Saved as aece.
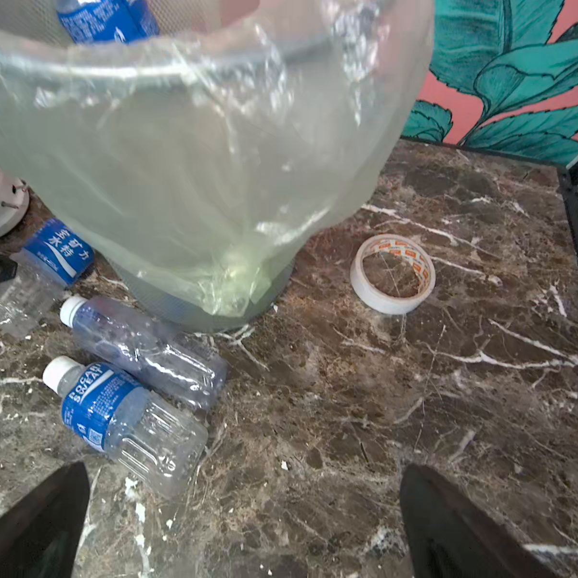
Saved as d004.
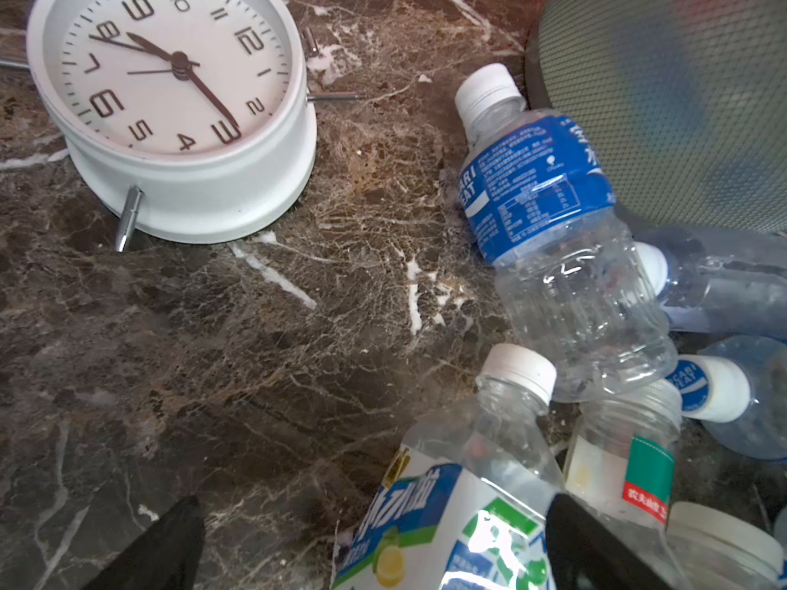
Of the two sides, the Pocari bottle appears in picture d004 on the right.
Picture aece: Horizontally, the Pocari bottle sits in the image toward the left.
